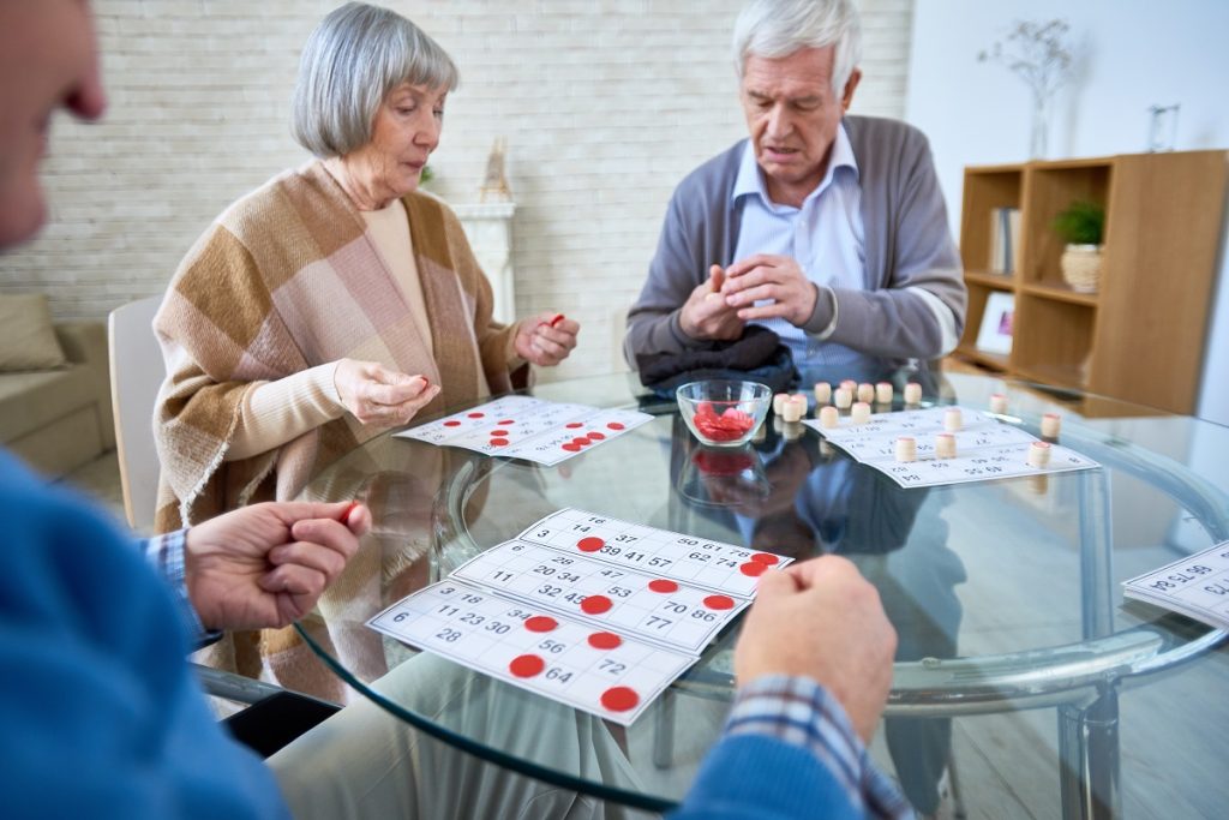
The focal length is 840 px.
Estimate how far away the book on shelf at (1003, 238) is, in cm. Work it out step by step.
Edges: (1006, 207), (1003, 275)
Physical size: about 27.6 cm
Size in pixels = sqrt((1006 - 1003)^2 + (275 - 207)^2) = 68 px
Depth = focal length * physical size / size in pixels = 840 * 27.6 / 68 = 340.9 cm
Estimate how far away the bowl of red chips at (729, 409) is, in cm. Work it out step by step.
Edges: (676, 400), (772, 400)
Physical size: about 14.4 cm
Size in pixels = 772 - 676 = 96 px
Depth = focal length * physical size / size in pixels = 840 * 14.4 / 96 = 126.0 cm
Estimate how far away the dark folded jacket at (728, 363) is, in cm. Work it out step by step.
Edges: (637, 368), (792, 359)
Physical size: about 29.2 cm
Size in pixels = sqrt((792 - 637)^2 + (368 - 359)^2) = 155 px
Depth = focal length * physical size / size in pixels = 840 * 29.2 / 155 = 158.2 cm
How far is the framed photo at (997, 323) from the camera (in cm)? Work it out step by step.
Edges: (999, 291), (992, 354)
Physical size: about 26.2 cm
Size in pixels = sqrt((999 - 992)^2 + (354 - 291)^2) = 63 px
Depth = focal length * physical size / size in pixels = 840 * 26.2 / 63 = 349.3 cm
